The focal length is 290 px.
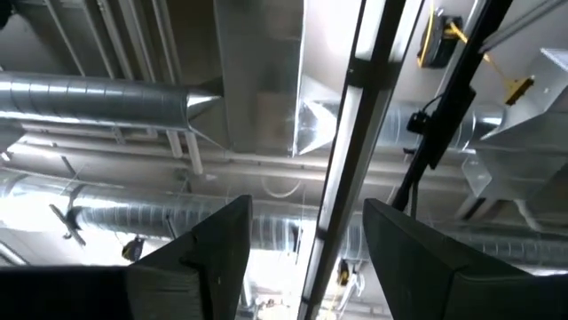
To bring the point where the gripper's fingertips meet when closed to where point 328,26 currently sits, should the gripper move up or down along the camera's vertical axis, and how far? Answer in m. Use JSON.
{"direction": "up", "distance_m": 0.669}

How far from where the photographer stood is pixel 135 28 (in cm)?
149.2

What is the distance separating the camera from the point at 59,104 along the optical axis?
5.031ft

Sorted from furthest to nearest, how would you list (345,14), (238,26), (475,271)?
(345,14) > (238,26) > (475,271)

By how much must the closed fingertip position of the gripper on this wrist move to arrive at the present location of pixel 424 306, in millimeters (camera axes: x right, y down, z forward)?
(24, 16, -40)

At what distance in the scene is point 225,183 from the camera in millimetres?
2444

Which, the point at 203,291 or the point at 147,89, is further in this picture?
the point at 147,89

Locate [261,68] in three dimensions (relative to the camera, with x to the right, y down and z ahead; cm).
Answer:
(-10.5, -40.6, 123.7)

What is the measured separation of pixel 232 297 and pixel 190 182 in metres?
2.52

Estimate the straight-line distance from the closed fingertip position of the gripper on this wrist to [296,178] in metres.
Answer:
2.27

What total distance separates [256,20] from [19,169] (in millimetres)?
2758

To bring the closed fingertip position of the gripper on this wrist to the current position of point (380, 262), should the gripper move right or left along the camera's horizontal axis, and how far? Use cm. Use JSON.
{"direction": "right", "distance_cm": 2.0}

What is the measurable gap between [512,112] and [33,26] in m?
2.52

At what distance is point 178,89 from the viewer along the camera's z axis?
150.5 centimetres

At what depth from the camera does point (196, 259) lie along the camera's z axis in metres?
0.06

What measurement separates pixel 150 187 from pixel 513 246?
9.398 feet

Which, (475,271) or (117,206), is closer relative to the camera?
(475,271)

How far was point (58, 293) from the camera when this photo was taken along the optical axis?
0.04 m

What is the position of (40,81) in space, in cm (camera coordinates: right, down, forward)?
(-132.5, -43.7, 153.4)

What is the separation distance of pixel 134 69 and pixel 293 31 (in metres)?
1.09

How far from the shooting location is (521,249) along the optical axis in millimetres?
1984

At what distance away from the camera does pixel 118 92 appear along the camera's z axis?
149.7cm

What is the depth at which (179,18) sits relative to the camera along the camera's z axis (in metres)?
1.46

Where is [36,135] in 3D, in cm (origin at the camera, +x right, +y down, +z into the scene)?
(-203.1, -21.9, 231.8)

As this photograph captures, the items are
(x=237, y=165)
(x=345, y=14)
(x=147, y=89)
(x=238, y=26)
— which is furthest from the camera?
(x=237, y=165)

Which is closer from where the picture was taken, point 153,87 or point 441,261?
point 441,261

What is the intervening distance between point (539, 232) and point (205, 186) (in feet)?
8.45
